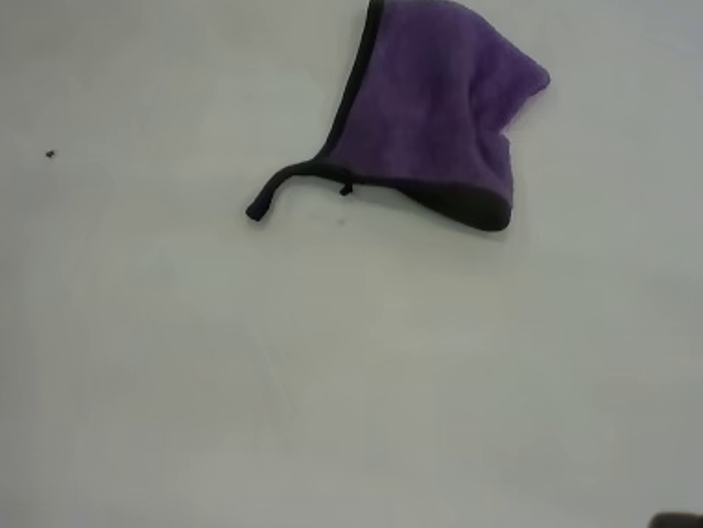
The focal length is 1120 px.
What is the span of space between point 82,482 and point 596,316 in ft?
0.816

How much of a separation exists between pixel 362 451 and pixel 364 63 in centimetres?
21.0

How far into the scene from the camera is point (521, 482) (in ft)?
1.616

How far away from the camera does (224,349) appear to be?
1.701 feet

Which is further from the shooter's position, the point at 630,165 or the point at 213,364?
the point at 630,165

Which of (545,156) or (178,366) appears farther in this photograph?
(545,156)

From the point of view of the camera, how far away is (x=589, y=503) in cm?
49.0

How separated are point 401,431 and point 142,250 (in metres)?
0.153

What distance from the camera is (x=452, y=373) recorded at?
517 millimetres

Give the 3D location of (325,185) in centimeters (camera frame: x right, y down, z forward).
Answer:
(-1.3, -4.0, 56.6)

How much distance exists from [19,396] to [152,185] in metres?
0.125

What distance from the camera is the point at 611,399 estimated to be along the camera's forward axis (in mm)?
515

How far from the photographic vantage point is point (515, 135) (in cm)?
58.8

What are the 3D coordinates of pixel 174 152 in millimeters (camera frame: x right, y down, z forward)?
(-90, -57, 573)

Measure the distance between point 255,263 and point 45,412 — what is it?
0.392 feet

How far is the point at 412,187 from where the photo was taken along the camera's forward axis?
0.552m

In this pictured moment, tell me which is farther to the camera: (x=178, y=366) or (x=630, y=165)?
(x=630, y=165)

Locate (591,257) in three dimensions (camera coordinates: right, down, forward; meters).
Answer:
(0.118, -0.003, 0.552)

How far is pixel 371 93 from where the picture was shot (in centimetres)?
58.0

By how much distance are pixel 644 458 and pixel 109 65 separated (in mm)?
337

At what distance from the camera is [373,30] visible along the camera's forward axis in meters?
0.599
